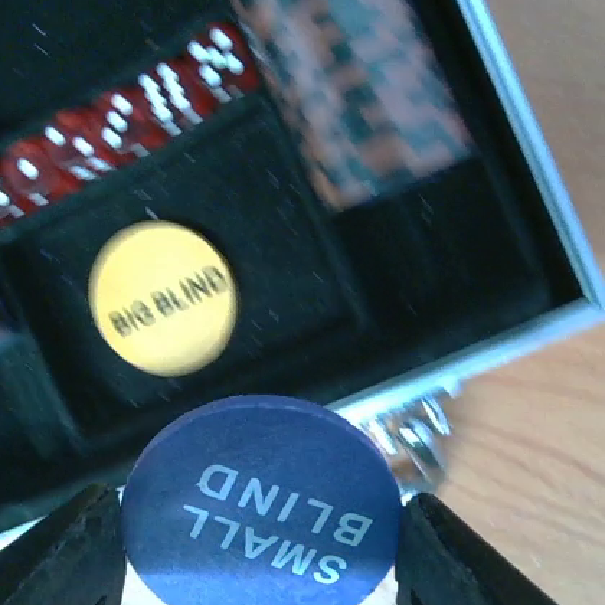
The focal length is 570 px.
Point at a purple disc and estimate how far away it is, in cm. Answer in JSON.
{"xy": [261, 504], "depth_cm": 8.9}
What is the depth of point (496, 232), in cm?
14.2
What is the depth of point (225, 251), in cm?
17.4
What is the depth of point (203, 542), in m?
0.091
